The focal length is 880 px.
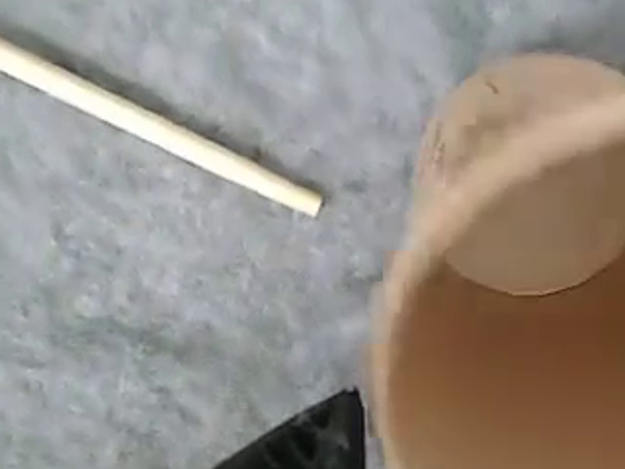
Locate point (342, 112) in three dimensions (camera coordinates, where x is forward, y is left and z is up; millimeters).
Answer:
(198, -7, 27)

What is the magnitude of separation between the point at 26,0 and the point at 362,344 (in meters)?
0.106

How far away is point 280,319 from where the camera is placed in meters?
0.218

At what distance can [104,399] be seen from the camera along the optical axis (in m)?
0.232

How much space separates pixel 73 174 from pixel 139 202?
16 mm

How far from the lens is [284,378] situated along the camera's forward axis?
0.223 metres

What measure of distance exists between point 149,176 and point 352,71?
0.053 meters

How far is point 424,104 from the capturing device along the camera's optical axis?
0.195 m

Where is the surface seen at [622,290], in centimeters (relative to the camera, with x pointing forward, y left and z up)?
(19.8, -7.2, -1.3)

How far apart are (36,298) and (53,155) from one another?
0.120ft

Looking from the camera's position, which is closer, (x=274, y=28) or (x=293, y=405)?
(x=274, y=28)

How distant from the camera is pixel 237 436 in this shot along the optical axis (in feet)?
0.754

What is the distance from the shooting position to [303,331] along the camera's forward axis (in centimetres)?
21.8

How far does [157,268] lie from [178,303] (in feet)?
0.033

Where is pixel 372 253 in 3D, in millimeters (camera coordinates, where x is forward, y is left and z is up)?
(208, -14, -4)

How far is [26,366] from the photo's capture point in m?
0.231

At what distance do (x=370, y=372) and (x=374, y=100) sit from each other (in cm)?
6.8

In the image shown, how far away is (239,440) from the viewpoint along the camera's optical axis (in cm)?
23.0

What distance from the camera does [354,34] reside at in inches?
7.53
